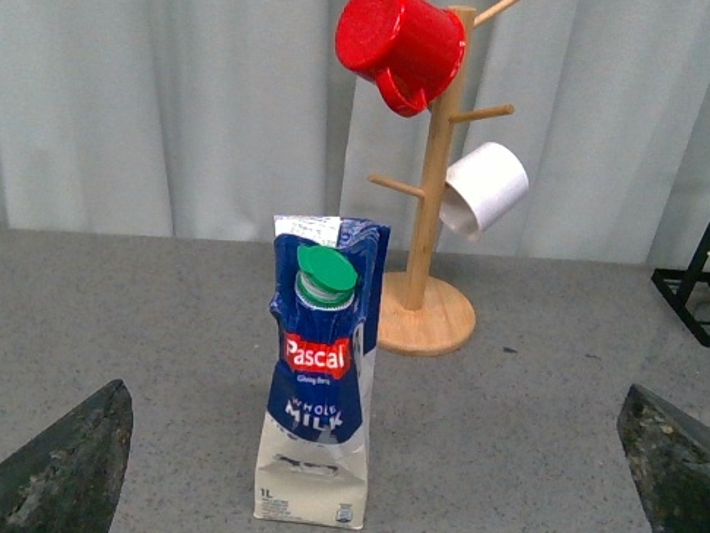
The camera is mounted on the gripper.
After a 90-degree clockwise rotation of the image, is the green cap at (325, 283) positioned below or above the cup?
above
Suppose something hits the green cap at (325, 283) on the side opposite the cup. Does the green cap at (325, 283) move left or right in the image?
right
